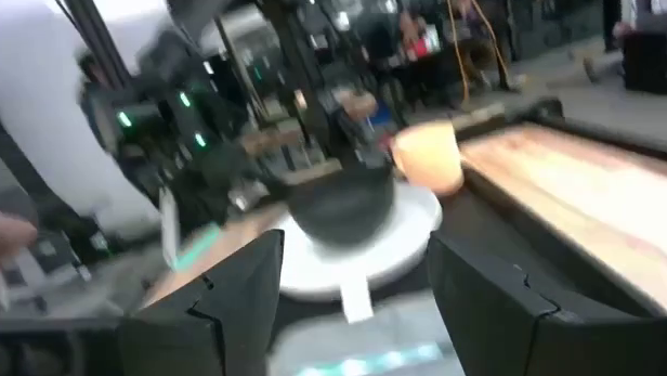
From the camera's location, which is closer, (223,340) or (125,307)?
(223,340)

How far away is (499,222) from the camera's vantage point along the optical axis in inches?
16.63

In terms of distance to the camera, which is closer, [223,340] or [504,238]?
[223,340]

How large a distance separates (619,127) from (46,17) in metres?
4.08

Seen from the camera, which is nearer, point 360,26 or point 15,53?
point 15,53

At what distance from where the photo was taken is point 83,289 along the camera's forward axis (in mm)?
2561

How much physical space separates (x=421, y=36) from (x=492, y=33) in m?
0.72

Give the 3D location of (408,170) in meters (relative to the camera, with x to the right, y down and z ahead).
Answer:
(0.114, -0.026, 0.539)

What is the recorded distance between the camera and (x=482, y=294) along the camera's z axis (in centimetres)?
7.6

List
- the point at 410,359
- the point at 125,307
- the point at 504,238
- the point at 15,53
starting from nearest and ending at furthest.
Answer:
the point at 410,359, the point at 504,238, the point at 125,307, the point at 15,53

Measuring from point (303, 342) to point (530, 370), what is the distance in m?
0.30

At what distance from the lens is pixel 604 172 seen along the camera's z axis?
0.45m

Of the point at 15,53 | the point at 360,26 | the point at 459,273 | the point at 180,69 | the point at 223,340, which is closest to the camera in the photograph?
the point at 223,340

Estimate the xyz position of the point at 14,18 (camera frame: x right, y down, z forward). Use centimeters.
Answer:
(-227.5, -120.5, 247.4)

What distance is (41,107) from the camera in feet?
8.84

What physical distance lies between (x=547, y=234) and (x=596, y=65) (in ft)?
12.76

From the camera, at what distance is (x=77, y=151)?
2860mm

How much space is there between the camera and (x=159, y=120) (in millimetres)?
486

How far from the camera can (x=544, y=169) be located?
51.1 cm

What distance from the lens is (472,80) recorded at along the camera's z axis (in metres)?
3.74

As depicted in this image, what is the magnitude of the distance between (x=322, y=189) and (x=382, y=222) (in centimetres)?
12.3

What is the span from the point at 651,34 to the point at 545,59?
148.8cm

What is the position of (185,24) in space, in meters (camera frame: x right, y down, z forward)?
(-0.206, -0.227, 0.486)
